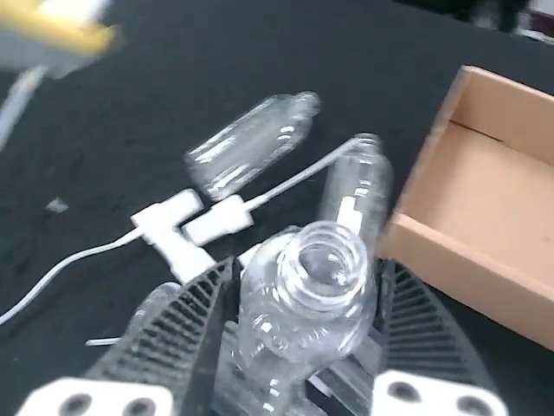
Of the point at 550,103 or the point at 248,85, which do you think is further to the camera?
the point at 248,85

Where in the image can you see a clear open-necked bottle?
(305, 290)

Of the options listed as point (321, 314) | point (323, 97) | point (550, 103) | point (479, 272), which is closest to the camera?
point (321, 314)

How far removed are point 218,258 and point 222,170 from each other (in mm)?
60

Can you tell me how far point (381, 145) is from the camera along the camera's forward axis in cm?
31.0

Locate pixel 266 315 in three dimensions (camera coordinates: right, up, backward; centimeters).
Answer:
(-0.2, -3.5, -12.5)

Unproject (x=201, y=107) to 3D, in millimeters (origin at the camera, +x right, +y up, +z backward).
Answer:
(-59, 80, -328)

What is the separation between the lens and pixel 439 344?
0.092 meters

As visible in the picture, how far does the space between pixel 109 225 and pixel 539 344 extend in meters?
0.286

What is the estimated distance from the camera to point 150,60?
0.356 meters

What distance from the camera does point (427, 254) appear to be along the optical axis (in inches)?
8.73

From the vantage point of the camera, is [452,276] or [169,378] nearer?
[169,378]

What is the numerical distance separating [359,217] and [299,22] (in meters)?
0.224

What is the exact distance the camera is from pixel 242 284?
132 mm

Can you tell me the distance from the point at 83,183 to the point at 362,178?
0.204 m

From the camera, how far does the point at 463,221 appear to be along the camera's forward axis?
0.911ft

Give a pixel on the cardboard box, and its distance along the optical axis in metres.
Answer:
(519, 261), 0.263 metres

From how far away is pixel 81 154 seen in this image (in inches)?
12.12

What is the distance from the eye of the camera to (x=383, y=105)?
329 mm
